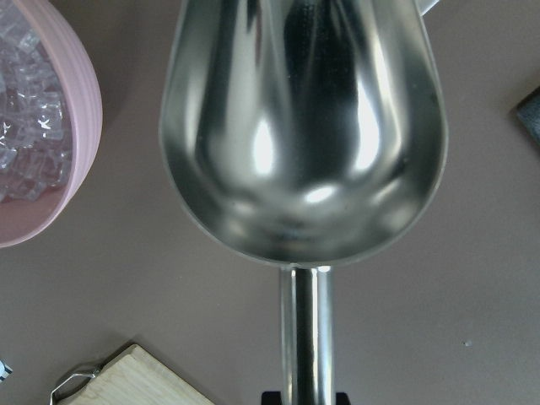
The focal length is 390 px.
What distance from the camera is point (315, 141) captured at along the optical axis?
0.130 meters

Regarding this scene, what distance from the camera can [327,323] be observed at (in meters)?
0.111

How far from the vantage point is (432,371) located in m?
0.399

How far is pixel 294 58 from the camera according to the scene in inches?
5.44

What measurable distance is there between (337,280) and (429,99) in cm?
21.7

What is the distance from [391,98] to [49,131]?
0.772 feet

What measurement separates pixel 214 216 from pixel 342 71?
0.221 feet

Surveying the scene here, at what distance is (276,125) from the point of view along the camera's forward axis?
5.16 inches

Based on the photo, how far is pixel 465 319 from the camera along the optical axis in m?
0.367

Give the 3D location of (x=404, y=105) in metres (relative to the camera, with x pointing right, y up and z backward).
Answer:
(0.048, 0.035, -0.141)

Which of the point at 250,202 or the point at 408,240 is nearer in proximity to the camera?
the point at 250,202

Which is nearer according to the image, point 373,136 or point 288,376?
point 288,376

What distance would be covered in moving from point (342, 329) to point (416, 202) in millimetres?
289

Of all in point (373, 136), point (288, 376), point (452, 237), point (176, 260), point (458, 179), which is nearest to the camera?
point (288, 376)

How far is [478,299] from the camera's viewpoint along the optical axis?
356 mm

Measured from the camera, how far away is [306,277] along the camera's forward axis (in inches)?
4.33

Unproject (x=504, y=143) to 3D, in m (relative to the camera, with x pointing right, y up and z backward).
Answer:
(0.177, 0.044, -0.296)

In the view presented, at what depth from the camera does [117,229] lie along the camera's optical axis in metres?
0.372

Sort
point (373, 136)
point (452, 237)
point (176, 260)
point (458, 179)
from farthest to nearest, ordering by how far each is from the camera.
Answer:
1. point (176, 260)
2. point (452, 237)
3. point (458, 179)
4. point (373, 136)

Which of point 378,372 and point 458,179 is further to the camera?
point 378,372

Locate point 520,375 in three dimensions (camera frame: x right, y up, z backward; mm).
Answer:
(249, -174, -387)

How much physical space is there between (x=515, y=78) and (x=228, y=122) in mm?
244

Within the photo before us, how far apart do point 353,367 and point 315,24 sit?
0.365m
